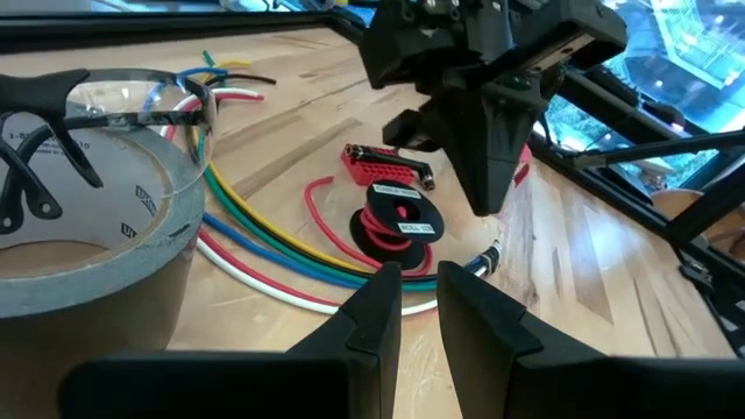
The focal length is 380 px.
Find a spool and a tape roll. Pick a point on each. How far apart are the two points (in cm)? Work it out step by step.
Spool: pixel (399, 207), depth ≈ 29.1 cm
Tape roll: pixel (91, 307), depth ≈ 10.7 cm
Difference in the image plane ≈ 10.5 cm
Depth difference = 29.1 - 10.7 = 18.4 cm
Total distance = sqrt(difference in the image plane^2 + depth difference^2) = sqrt(10.5^2 + 18.4^2) = 21.2 cm
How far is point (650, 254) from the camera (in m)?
0.567
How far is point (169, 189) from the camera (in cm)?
14.2
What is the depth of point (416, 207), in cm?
29.5
